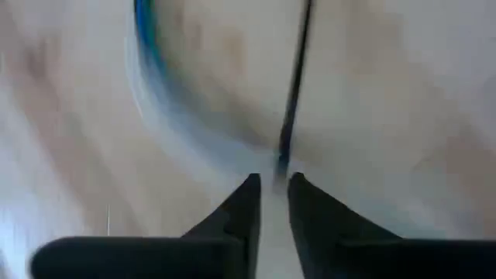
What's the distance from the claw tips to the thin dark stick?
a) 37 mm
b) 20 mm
a
